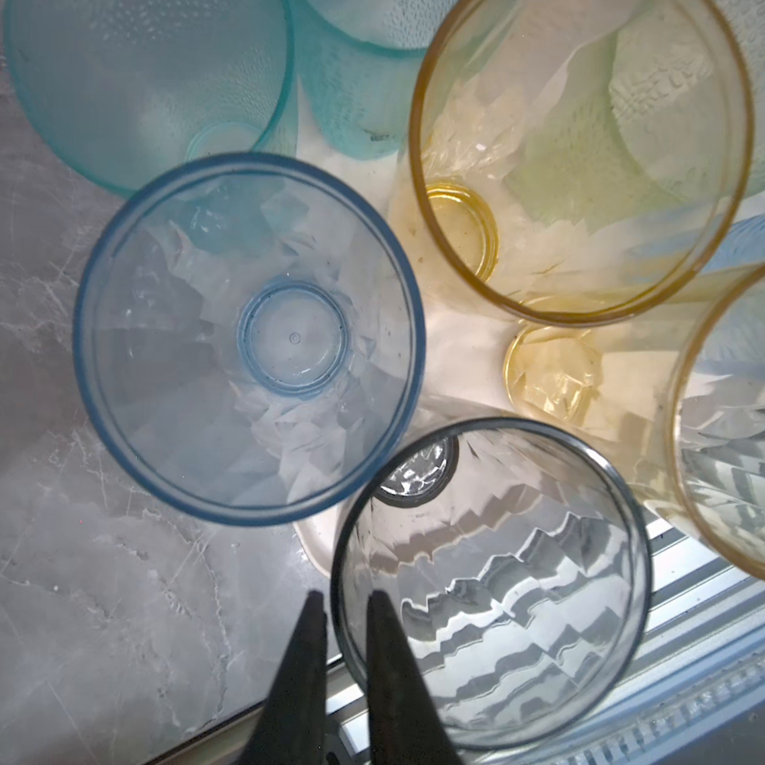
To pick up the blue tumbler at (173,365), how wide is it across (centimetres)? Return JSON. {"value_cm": 8.3}
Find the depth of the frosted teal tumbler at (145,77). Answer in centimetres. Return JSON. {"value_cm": 12.2}
